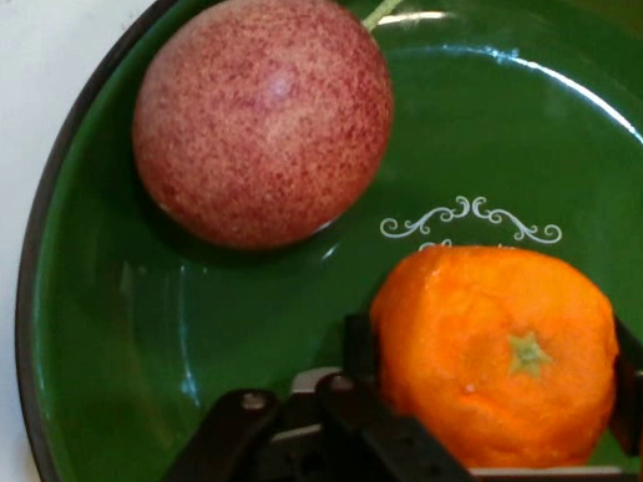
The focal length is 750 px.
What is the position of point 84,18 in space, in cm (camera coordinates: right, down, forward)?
(-7.1, -6.7, 22.9)

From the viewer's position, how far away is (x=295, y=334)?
0.212 metres

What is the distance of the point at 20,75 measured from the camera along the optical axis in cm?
22.4

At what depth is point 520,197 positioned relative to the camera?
8.87 inches

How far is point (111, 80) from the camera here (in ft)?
0.640

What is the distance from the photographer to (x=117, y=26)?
9.01 inches

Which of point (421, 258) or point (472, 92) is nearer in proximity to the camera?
point (421, 258)

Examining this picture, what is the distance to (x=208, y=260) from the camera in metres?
0.214

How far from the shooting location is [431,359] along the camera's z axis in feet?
0.495

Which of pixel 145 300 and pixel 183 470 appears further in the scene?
pixel 145 300

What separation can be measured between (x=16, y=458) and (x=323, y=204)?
106 mm

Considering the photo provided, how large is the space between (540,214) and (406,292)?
76 millimetres

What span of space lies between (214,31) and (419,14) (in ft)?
0.269

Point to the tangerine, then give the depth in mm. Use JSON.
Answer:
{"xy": [502, 356], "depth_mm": 150}

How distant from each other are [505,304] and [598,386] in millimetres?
24

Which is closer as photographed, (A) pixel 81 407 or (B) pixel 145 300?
(A) pixel 81 407

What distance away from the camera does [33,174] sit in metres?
0.218

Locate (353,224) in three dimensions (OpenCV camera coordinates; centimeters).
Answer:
(0.9, -0.5, 22.0)

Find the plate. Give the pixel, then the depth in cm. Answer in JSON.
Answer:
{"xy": [566, 106], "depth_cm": 23.2}
